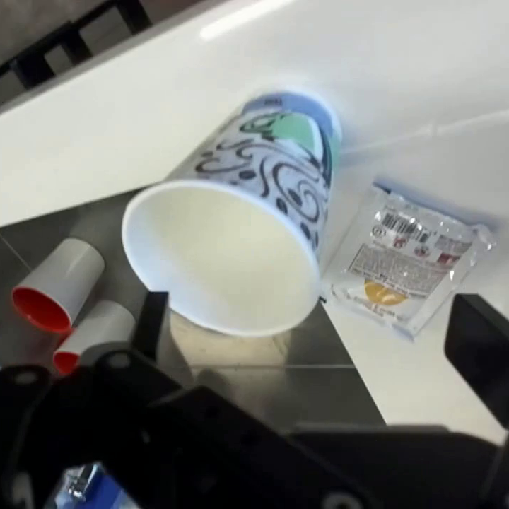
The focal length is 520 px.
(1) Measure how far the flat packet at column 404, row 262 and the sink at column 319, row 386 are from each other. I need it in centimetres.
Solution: Around 44.0 centimetres
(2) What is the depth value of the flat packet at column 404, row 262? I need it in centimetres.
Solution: Around 30.9 centimetres
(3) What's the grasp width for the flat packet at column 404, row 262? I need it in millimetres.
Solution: Around 71 millimetres
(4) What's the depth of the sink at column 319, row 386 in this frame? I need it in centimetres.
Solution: Around 71.1 centimetres
